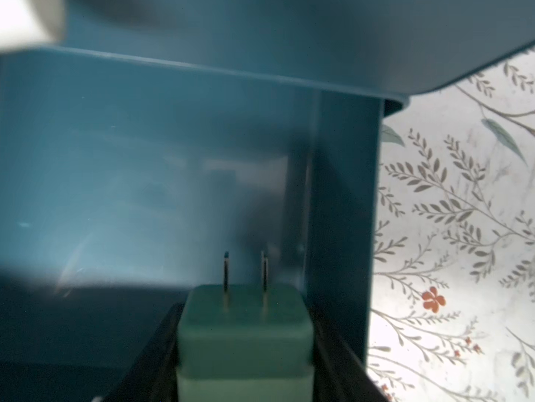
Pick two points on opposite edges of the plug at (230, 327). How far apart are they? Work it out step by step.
Real span ~ 3.7 cm
Edges: (178, 327), (313, 327)
Span in pixels = 313 - 178 = 135 px
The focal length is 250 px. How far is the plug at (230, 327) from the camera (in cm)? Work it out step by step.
Depth = focal length * real span / span in pixels = 250 * 3.7 / 135 = 6.9 cm
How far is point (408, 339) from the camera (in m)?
0.149
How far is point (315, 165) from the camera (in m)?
0.146
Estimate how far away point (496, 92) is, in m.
0.166
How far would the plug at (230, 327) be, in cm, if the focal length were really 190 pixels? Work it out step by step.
Depth = focal length * real span / span in pixels = 190 * 3.7 / 135 = 5.2 cm
